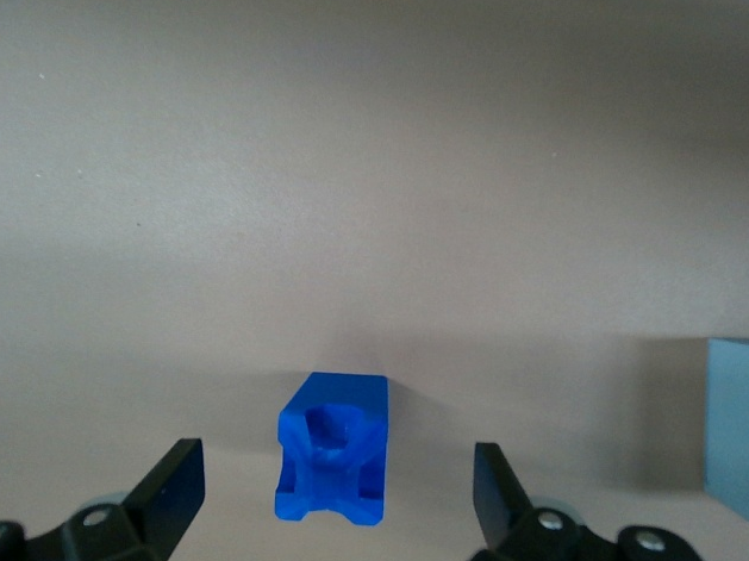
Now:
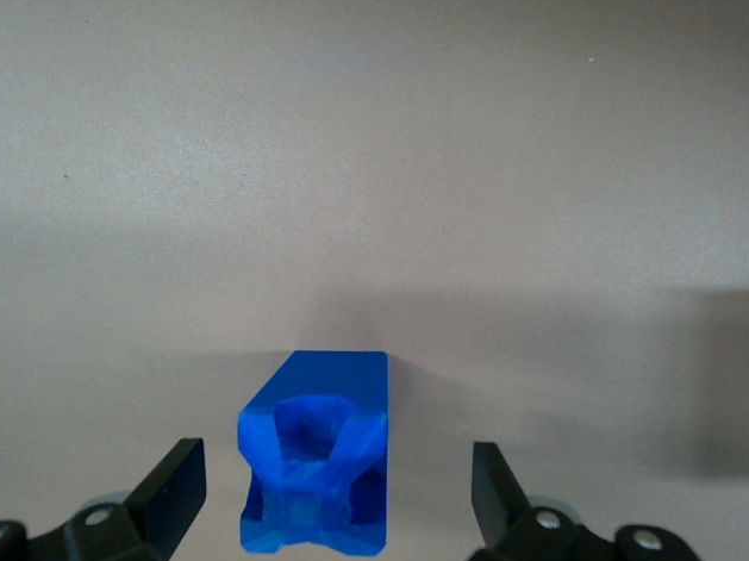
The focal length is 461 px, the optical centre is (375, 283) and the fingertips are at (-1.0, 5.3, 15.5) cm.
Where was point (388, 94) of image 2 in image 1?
[396, 173]
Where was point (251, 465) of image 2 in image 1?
[286, 451]
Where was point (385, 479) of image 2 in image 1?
[383, 471]
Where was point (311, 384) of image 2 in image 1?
[331, 395]
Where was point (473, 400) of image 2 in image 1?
[455, 418]
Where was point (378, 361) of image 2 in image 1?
[380, 383]
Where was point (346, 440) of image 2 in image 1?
[357, 436]
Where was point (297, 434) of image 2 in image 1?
[320, 431]
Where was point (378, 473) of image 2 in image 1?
[377, 465]
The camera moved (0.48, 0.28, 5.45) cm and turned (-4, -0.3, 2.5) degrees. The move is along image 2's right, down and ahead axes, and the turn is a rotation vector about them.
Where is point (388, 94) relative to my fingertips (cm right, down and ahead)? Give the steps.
Match in image 1: (396, 173)
Lens distortion: small
Corrected for the turn = (396, 173) rotated by (4, 0.3, -2.5) degrees = (393, 137)
Disparity in y = 137 - 94 = 43 px
Pixels from centre = 137 - 283 = -146 px
Depth = (focal length * move down - pixels from centre * move ahead) / disparity = (461 * 0.28 - (-146) * 5.45) / 43 = (129.08 - (-795.7)) / 43 = 924.78 / 43 = 21.5 cm
Right of the camera = (x - centre x) * depth / focal length = (388 - 375) * 21.5 / 461 = 0.6 cm
Down from the camera = (y - centre y) * depth / focal length = (94 - 283) * 21.5 / 461 = -8.8 cm
From the fingertips = (right, down, depth) - fingertips = (0.6, -8.8, 21.5) - (-1.0, 5.3, 15.5) = (1.6, -14.1, 6.0) cm
Would the fingertips close on that exact spot? no
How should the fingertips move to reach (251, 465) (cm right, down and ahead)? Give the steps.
Match in image 1: (286, 451)
Lens distortion: small
Corrected for the turn = (286, 451) rotated by (4, 0.3, -2.5) degrees = (297, 419)
Disparity in x = 297 - 251 = 46 px
Pixels from centre = 297 - 375 = -78 px
Depth = (focal length * move right - pixels from centre * move ahead) / disparity = (461 * 0.48 - (-78) * 5.45) / 46 = (221.28 - (-425.1)) / 46 = 646.38 / 46 = 14.1 cm
Right of the camera = (x - centre x) * depth / focal length = (251 - 375) * 14.1 / 461 = -3.8 cm
Down from the camera = (y - centre y) * depth / focal length = (465 - 283) * 14.1 / 461 = 5.6 cm
From the fingertips = (right, down, depth) - fingertips = (-3.8, 5.6, 14.1) - (-1.0, 5.3, 15.5) = (-2.8, 0.3, -1.4) cm
Would the fingertips close on that exact spot? maybe
